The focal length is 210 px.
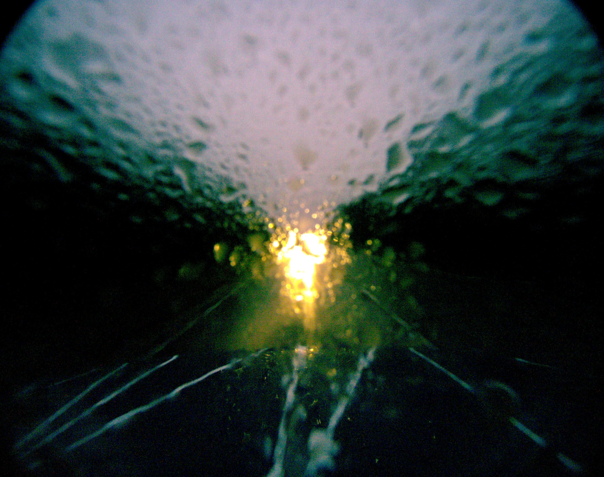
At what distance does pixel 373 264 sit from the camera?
1246 centimetres

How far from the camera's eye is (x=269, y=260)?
54.7 feet

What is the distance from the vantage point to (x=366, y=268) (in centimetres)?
1106

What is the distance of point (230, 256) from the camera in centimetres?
2350

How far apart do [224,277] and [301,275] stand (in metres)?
3.41

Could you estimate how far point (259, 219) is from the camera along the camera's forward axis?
143 ft

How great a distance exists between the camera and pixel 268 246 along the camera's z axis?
134ft

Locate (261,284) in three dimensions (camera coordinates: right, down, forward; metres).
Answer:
(-1.56, 1.63, 8.00)

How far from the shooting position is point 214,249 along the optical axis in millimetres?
16762

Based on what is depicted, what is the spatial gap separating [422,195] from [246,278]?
68.0 ft

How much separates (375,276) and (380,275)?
223mm

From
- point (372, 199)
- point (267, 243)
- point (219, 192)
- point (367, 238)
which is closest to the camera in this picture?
point (367, 238)

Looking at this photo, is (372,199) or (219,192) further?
(219,192)

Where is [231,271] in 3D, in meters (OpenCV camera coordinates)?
(-3.83, 1.62, 11.25)

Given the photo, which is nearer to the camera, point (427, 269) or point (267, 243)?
point (427, 269)

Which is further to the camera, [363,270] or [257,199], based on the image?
[257,199]

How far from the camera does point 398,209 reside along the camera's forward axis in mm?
25250

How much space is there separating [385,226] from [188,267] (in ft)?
80.2

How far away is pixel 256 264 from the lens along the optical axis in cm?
1369

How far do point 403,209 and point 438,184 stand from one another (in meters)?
6.52

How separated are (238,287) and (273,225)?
53.9 metres

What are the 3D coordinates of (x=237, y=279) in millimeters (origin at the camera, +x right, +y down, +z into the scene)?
(-2872, 1681, 9273)

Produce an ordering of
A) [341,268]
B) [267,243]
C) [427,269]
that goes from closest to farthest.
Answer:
[427,269], [341,268], [267,243]
